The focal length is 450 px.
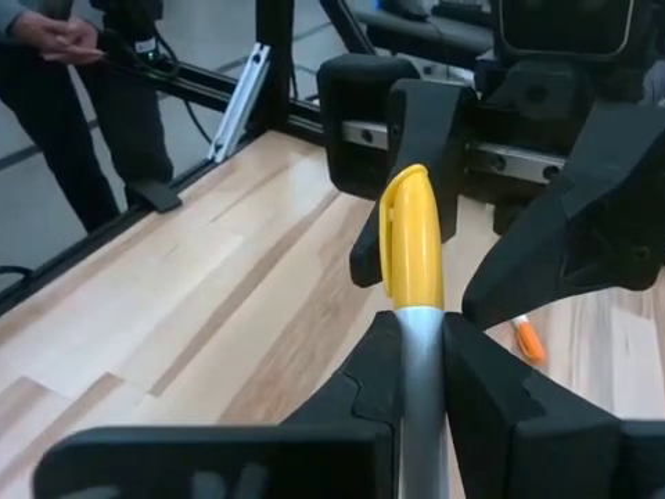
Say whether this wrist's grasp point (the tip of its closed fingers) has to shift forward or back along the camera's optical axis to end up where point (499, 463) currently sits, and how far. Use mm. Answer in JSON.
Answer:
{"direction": "back", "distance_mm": 46}

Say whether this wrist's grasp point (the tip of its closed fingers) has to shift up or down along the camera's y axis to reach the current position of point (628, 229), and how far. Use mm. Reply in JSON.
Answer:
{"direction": "up", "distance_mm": 25}

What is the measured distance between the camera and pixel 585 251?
123 millimetres

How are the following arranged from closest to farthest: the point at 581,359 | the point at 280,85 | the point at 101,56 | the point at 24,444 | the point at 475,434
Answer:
the point at 475,434 → the point at 24,444 → the point at 581,359 → the point at 280,85 → the point at 101,56

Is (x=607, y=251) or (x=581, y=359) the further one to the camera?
(x=581, y=359)

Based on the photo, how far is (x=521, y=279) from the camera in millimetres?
110

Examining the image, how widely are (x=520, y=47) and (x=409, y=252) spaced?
0.319ft

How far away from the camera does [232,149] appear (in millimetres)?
553

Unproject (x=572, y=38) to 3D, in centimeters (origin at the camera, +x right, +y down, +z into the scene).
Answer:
(7.9, -7.0, 14.1)

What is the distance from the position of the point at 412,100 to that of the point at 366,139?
0.034 metres

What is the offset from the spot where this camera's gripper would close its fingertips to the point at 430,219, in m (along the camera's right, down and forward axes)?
(0.003, -0.027, 0.005)

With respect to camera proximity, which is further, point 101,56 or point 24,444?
point 101,56

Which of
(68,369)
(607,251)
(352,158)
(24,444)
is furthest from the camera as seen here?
(68,369)

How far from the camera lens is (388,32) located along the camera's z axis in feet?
2.901

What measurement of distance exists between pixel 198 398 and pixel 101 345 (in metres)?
0.085

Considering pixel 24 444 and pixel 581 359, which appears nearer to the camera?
pixel 24 444

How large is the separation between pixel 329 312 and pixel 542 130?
266 millimetres

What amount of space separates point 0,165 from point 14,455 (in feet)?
7.423

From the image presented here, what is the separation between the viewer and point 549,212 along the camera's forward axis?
0.373 ft

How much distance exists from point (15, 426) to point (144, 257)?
16.0 cm

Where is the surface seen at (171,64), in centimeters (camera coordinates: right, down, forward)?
(-23.5, -27.3, 68.8)

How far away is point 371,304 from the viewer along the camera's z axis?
1.297ft

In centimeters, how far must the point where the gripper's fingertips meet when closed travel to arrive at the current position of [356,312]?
28.1

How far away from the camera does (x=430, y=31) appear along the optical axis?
0.863 meters

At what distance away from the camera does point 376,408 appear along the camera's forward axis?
6.2cm

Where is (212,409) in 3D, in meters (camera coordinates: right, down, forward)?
(-0.080, 0.108, 0.310)

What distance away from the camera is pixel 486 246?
18.56 inches
